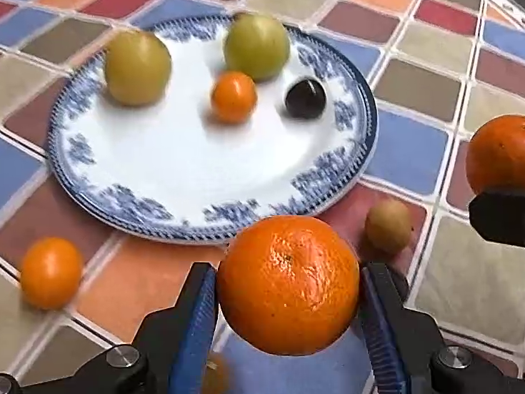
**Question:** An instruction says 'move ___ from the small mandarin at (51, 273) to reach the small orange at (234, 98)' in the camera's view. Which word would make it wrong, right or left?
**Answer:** Left.

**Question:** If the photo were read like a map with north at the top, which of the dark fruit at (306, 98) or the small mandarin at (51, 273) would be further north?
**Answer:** The dark fruit.

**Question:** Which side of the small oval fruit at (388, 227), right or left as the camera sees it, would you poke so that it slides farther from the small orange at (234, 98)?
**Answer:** Left.

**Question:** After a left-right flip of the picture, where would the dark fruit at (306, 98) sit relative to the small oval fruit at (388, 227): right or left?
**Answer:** Right.

